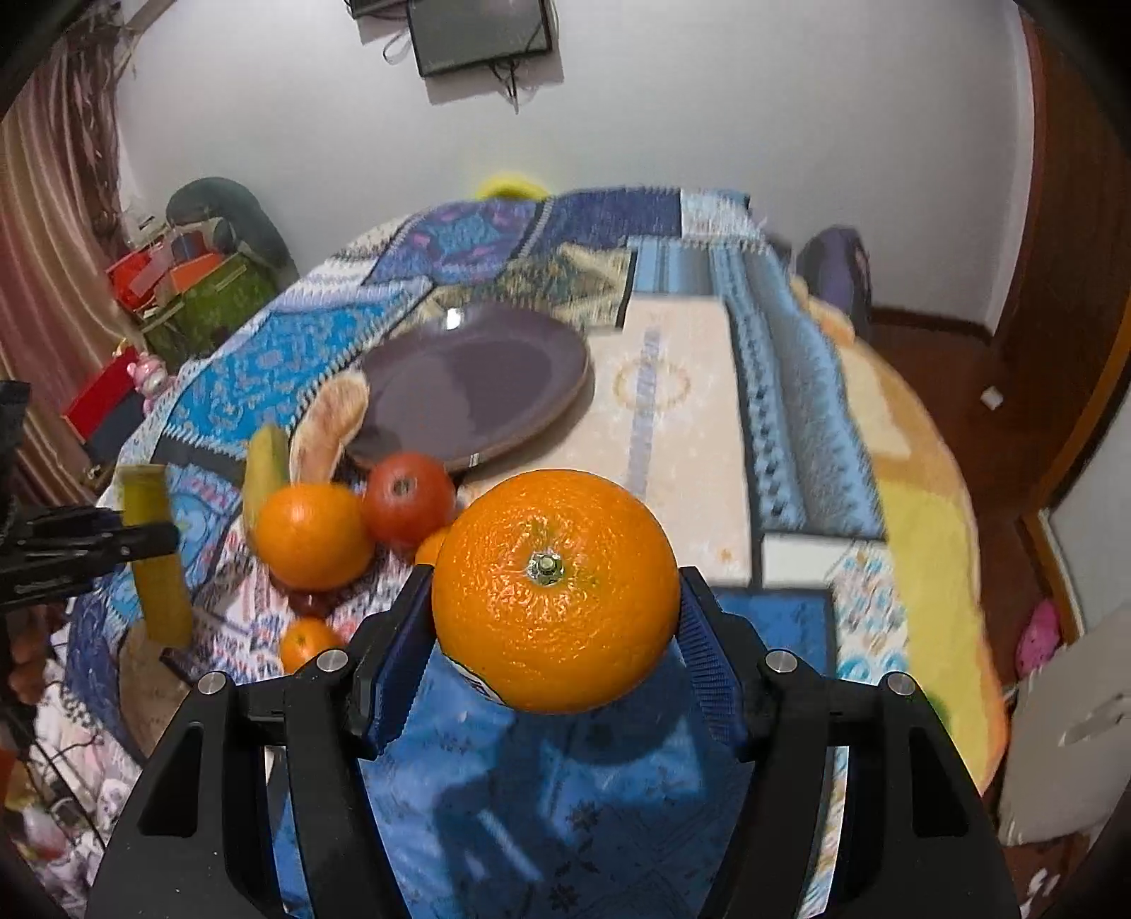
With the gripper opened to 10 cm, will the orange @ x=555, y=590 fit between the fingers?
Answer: Yes
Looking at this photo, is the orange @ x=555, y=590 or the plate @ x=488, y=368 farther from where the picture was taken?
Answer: The plate
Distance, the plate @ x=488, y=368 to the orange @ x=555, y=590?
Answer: 26.1 cm
